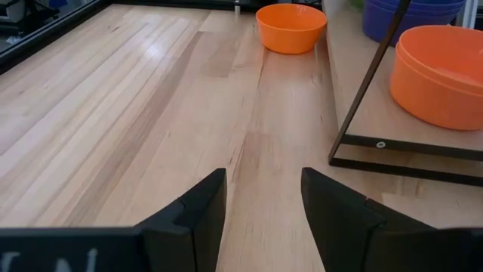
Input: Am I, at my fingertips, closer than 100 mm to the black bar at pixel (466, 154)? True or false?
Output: false
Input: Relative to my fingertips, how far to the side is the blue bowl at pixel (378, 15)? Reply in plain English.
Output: The lateral offset of the blue bowl at pixel (378, 15) from the gripper fingertips is 169 mm to the right.
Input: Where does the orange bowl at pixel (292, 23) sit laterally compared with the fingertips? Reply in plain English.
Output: The left/right displacement of the orange bowl at pixel (292, 23) relative to the tool tip is 79 mm to the right.
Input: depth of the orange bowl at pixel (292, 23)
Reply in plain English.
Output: The camera is separated from the orange bowl at pixel (292, 23) by 452 mm.
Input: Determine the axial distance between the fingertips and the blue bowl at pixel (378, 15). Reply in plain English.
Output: Along where the gripper points, the separation between its tips and the blue bowl at pixel (378, 15) is 263 mm.
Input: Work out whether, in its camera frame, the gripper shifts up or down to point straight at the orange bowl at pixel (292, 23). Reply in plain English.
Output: For pointing at the orange bowl at pixel (292, 23), the required shift in the wrist image is up.
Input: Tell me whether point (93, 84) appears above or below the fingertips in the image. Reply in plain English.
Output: Point (93, 84) appears above the fingertips in the image.
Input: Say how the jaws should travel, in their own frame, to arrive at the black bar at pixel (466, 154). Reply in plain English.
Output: Measured from the fingertips in the gripper frame, the black bar at pixel (466, 154) lies 185 mm to the right, 30 mm down and 98 mm forward.
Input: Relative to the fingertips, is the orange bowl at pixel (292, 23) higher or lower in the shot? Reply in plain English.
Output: The orange bowl at pixel (292, 23) is higher in the shot.
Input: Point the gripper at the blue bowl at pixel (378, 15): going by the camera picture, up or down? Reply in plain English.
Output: To point right at the blue bowl at pixel (378, 15), the image-frame shift for the gripper is up.
